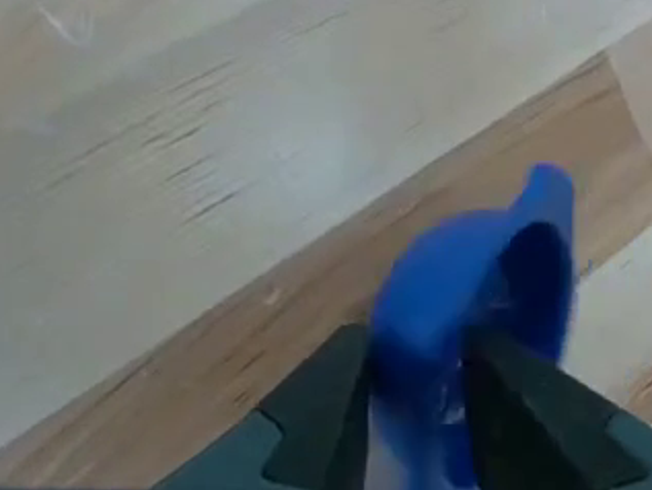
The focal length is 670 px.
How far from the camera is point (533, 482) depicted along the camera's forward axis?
0.240 feet

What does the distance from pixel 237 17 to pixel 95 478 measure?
8.6 cm

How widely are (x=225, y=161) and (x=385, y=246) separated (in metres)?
0.036

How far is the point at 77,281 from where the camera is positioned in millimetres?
116

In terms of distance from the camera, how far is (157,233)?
0.393 ft

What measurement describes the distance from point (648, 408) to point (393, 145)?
0.096 meters

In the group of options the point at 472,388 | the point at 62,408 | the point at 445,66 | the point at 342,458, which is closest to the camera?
the point at 342,458

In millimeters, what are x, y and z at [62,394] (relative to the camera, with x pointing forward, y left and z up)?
(116, 45, -25)

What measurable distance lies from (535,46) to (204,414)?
0.104 meters

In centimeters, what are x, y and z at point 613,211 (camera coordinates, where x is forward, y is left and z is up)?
(15.6, -6.9, 0.8)

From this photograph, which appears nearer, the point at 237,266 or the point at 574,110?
the point at 237,266

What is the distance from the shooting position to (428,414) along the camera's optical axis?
0.358ft

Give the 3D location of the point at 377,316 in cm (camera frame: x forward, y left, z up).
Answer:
(11.0, -0.9, -1.2)

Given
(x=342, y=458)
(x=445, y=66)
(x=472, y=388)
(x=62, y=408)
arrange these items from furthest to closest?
(x=445, y=66), (x=62, y=408), (x=472, y=388), (x=342, y=458)

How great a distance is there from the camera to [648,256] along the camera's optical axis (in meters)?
0.161

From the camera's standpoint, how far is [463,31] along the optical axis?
0.455 ft

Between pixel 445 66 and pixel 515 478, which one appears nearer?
pixel 515 478

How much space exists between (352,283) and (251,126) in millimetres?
36

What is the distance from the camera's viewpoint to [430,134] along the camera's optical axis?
5.41 inches

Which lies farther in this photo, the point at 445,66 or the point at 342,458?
the point at 445,66

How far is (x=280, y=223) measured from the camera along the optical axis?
12.7 centimetres

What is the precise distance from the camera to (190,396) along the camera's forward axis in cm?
12.3

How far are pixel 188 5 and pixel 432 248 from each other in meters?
0.061
